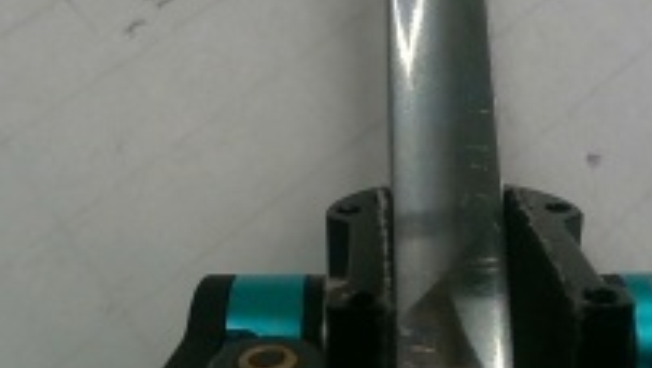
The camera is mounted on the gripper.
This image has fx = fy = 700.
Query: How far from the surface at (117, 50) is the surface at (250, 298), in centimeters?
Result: Approximately 6.9 centimeters.
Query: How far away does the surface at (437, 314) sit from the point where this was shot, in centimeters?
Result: 8.3 centimeters.
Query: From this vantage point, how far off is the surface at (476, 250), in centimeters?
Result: Its depth is about 8.6 centimeters.
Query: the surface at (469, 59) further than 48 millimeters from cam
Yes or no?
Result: yes
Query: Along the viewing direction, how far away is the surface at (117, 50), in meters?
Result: It's 0.133 meters away.
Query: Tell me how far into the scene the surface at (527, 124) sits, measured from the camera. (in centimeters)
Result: About 12.0 centimeters from the camera.
